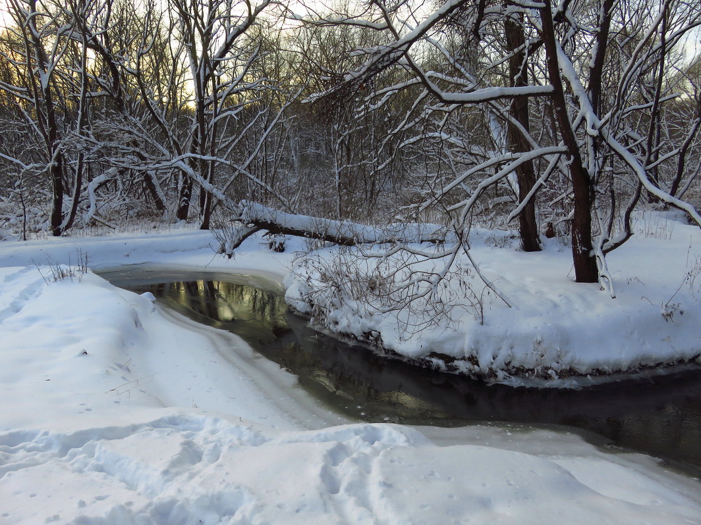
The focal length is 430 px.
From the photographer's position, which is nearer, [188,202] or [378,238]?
[378,238]

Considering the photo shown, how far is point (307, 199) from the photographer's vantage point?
73.0 ft

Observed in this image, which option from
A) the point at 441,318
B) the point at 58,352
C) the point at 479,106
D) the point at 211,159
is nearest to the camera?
the point at 58,352

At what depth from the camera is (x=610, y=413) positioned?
499 centimetres

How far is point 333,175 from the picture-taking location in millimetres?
24668

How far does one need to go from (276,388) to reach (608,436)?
3.83 metres

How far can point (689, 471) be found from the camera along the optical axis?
3932 mm

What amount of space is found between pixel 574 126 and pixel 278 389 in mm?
5484

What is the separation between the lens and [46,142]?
14.6 metres

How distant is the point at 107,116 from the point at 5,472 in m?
19.9

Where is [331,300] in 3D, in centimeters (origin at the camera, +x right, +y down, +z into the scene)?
(-35, 69, 788)

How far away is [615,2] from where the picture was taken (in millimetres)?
6777

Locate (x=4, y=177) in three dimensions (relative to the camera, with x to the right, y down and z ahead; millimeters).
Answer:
(-17668, -4364, 22157)

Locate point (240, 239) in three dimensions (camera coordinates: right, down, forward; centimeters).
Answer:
(-244, -51, 963)

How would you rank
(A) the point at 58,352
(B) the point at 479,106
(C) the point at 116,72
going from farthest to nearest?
1. (C) the point at 116,72
2. (B) the point at 479,106
3. (A) the point at 58,352

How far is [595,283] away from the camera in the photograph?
678 centimetres

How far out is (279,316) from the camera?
8767 mm

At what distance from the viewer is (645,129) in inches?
700

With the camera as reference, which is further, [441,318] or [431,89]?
[441,318]

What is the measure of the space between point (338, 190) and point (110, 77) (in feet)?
31.5

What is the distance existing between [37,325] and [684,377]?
8.51 meters

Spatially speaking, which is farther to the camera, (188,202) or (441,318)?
(188,202)

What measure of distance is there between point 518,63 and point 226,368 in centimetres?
791
